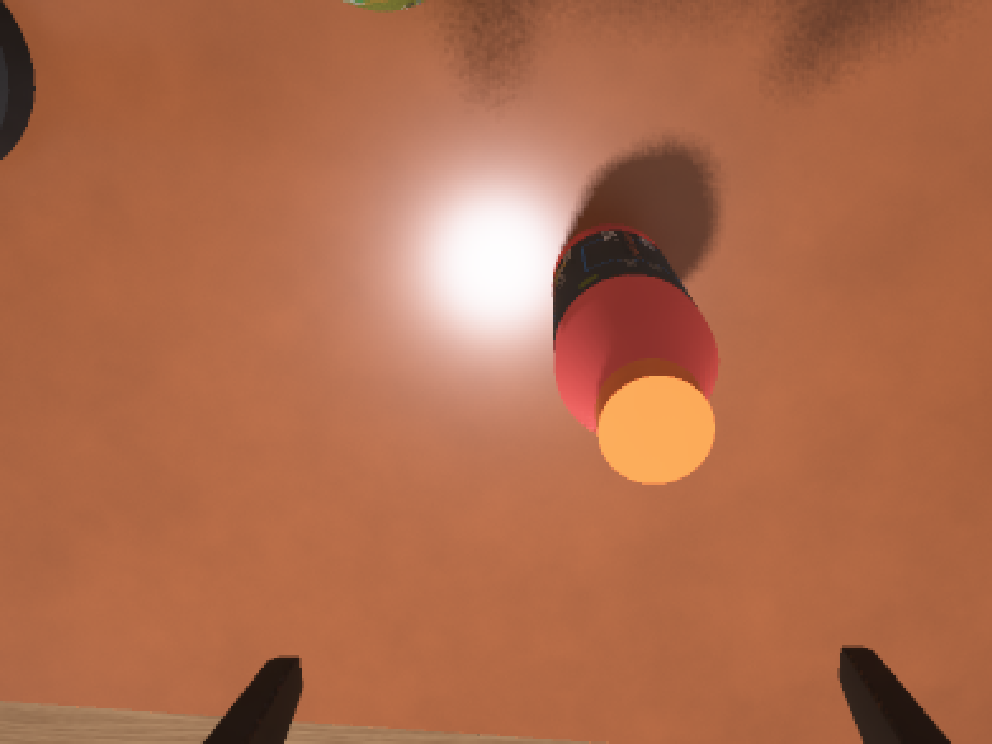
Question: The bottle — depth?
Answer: 224 mm

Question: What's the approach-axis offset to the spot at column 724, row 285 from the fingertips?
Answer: 250 mm

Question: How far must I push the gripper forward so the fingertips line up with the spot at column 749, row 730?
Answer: 251 mm

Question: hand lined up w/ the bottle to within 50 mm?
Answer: yes

